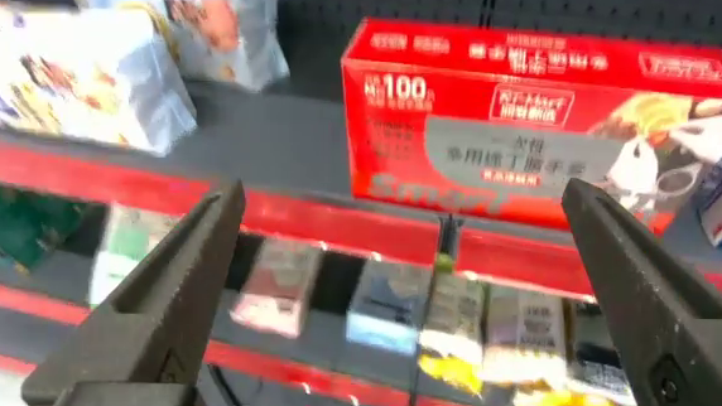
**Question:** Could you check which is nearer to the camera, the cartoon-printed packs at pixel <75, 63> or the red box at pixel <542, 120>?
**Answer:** The red box

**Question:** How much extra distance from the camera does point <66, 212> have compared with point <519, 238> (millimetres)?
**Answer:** 522 millimeters

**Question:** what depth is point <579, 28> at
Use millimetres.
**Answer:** 460 millimeters

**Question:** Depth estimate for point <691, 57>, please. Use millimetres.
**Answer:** 249 millimeters

